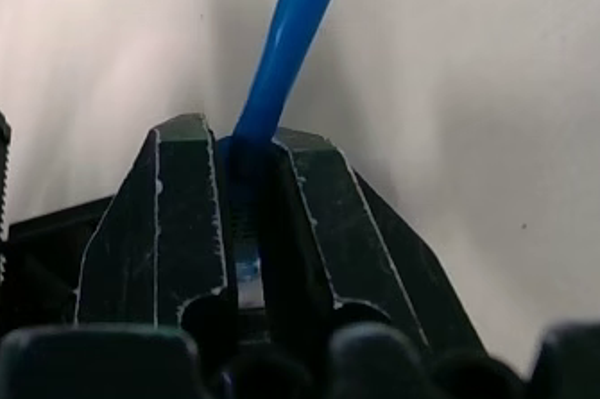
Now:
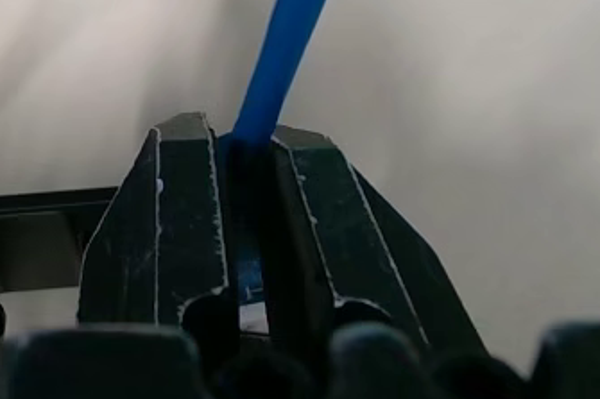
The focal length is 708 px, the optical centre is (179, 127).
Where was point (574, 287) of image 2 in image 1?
[516, 175]
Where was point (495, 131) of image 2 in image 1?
[425, 70]
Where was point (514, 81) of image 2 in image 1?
[430, 24]
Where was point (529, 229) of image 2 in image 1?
[470, 141]
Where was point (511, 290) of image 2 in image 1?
[466, 196]
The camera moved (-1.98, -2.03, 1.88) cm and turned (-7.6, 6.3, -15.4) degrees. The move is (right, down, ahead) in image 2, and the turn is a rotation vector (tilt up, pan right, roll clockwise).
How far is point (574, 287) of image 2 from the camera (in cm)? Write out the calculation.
Match in image 1: (516, 175)
Lens distortion: small
With the camera's turn undone = (516, 175) rotated by (7.6, -6.3, 15.4) degrees = (412, 155)
Disparity in x = 412 - 574 = -162 px
Pixels from centre = 412 - 179 = 233 px
Depth = (focal length * move right - pixels from centre * move ahead) / disparity = (708 * (-1.98) - 233 * 1.88) / (-162) = (-1401.84 - 438.04) / (-162) = -1839.88 / (-162) = 11.4 cm
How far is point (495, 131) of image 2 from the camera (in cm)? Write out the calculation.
Match in image 1: (425, 70)
Lens distortion: small
With the camera's turn undone = (425, 70) rotated by (7.6, -6.3, 15.4) degrees = (363, 35)
Disparity in x = 363 - 495 = -132 px
Pixels from centre = 363 - 179 = 184 px
Depth = (focal length * move right - pixels from centre * move ahead) / disparity = (708 * (-1.98) - 184 * 1.88) / (-132) = (-1401.84 - 345.92) / (-132) = -1747.76 / (-132) = 13.2 cm
